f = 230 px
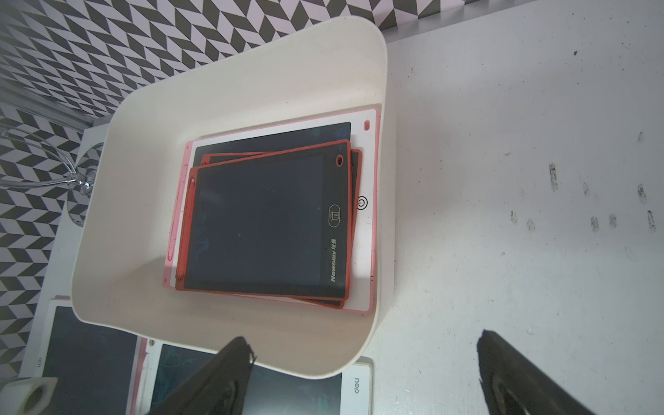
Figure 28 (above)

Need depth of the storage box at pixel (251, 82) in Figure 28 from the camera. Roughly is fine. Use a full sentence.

The camera is separated from the storage box at pixel (251, 82) in Figure 28 by 0.26 meters.

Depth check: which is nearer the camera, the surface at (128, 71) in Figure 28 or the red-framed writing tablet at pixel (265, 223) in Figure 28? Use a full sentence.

Of the surface at (128, 71) in Figure 28 and the red-framed writing tablet at pixel (265, 223) in Figure 28, nearest the camera position is the red-framed writing tablet at pixel (265, 223) in Figure 28.

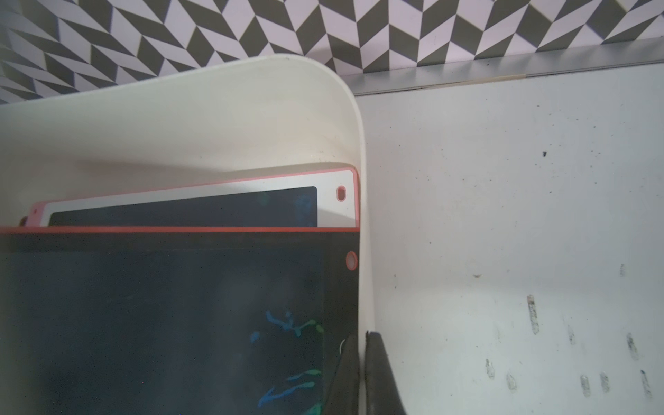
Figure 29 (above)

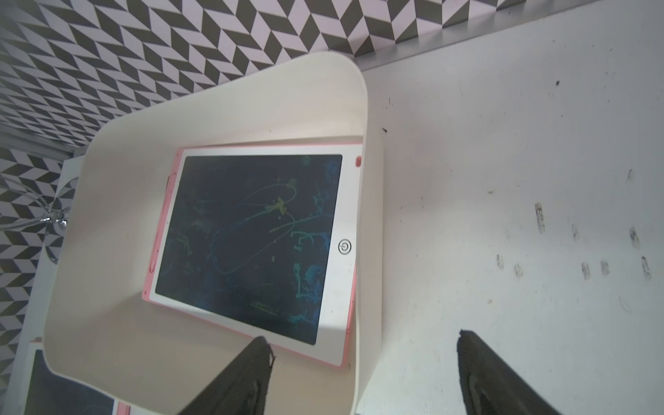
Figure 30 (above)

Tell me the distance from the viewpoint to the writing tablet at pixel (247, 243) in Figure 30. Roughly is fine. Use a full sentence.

The distance from the camera to the writing tablet at pixel (247, 243) in Figure 30 is 0.25 meters.

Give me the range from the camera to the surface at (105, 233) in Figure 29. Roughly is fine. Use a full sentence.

Along the camera's viewing axis, the surface at (105, 233) in Figure 29 is 0.17 meters out.

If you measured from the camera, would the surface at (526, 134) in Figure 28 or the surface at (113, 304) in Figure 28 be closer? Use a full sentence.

Weighing the surface at (526, 134) in Figure 28 against the surface at (113, 304) in Figure 28 for camera distance, the nearer is the surface at (526, 134) in Figure 28.

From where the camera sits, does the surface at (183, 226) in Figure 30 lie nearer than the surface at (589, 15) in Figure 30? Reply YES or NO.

NO.

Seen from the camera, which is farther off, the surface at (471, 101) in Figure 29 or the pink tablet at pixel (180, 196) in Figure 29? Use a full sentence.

Of the surface at (471, 101) in Figure 29 and the pink tablet at pixel (180, 196) in Figure 29, the camera is farther from the surface at (471, 101) in Figure 29.

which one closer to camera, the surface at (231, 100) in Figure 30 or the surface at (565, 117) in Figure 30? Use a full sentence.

Comparing the surface at (231, 100) in Figure 30 with the surface at (565, 117) in Figure 30, the nearer to the camera is the surface at (565, 117) in Figure 30.

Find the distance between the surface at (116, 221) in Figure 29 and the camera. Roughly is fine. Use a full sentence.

From the lens, the surface at (116, 221) in Figure 29 is about 0.17 meters away.

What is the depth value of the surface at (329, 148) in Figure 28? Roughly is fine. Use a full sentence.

The scene depth at the surface at (329, 148) in Figure 28 is 0.24 meters.

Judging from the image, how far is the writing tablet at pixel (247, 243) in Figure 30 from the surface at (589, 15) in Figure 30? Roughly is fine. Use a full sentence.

The writing tablet at pixel (247, 243) in Figure 30 and the surface at (589, 15) in Figure 30 sit about 0.37 meters from each other.

